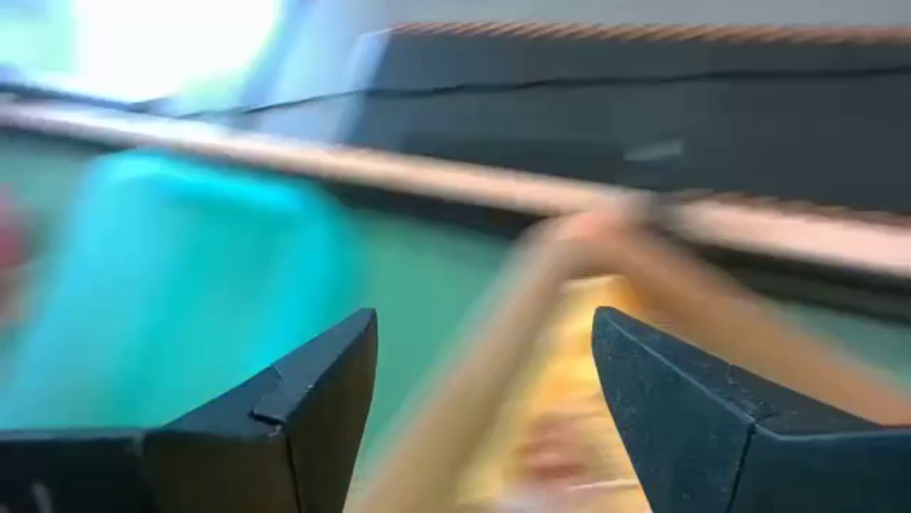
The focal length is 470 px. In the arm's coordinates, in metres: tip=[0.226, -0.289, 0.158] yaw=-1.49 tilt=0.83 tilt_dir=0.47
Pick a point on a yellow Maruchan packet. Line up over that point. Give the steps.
Yellow Maruchan packet: at (551, 465)
Where the gripper would land: (580, 391)
Offset right in the image: about -0.017 m
Offset up in the image: about -0.034 m
Image right, in the arm's axes = (cos(yaw), sin(yaw)) = (cos(-1.49), sin(-1.49)) = (0.081, -0.997)
Image up, in the arm's axes = (-sin(yaw), cos(yaw)) = (0.997, 0.081)
Move = offset right * image right + offset up * image up = -0.017 * (0.081, -0.997) + (-0.034) * (0.997, 0.081) = (-0.035, 0.014) m
Target = tip + move = (0.226, -0.289) + (-0.035, 0.014) = (0.191, -0.275) m
Distance to move = sqrt((-0.035)^2 + 0.014^2) = 0.038 m
Lined up before the move (within 0.02 m)? 0.038 >= 0.02, so no
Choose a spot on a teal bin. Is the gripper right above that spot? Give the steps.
Teal bin: at (204, 275)
Where the gripper would land: (580, 391)
Offset right in the image: about -0.262 m
Offset up in the image: about 0.090 m
Image right, in the arm's axes = (cos(yaw), sin(yaw)) = (cos(-1.49), sin(-1.49)) = (0.081, -0.997)
Image up, in the arm's axes = (-sin(yaw), cos(yaw)) = (0.997, 0.081)
Move = offset right * image right + offset up * image up = -0.262 * (0.081, -0.997) + 0.090 * (0.997, 0.081) = (0.069, 0.269) m
Target = tip + move = (0.226, -0.289) + (0.069, 0.269) = (0.295, -0.020) m
Distance to move = sqrt(0.069^2 + 0.269^2) = 0.278 m
Lined up (within 0.02 m)? 0.278 >= 0.02, so no
